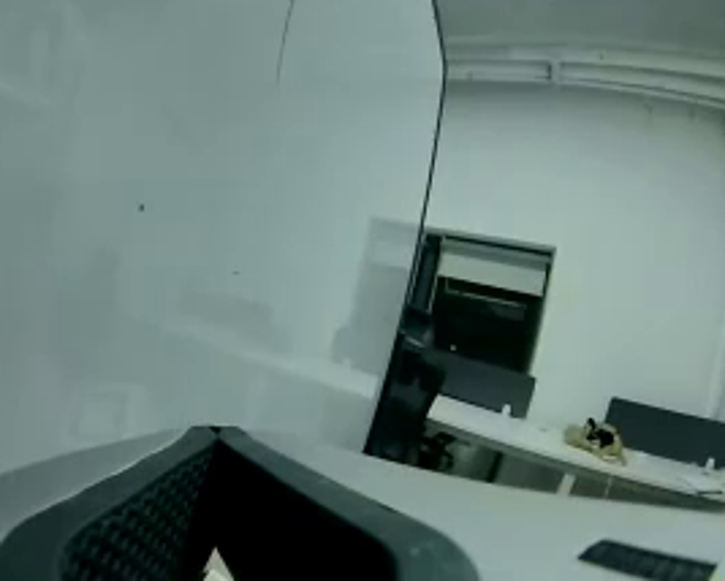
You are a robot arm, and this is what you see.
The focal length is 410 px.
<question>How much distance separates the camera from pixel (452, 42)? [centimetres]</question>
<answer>I'd say 267.5 centimetres.</answer>
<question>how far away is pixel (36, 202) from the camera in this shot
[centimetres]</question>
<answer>It's about 8.9 centimetres away.</answer>
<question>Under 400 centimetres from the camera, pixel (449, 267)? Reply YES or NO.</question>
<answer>YES</answer>
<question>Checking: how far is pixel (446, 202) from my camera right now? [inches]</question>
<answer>114.1 inches or so.</answer>
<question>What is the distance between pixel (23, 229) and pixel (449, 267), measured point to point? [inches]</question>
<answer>Straight line: 116.5 inches.</answer>
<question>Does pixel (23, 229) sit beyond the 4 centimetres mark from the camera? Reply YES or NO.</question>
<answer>YES</answer>
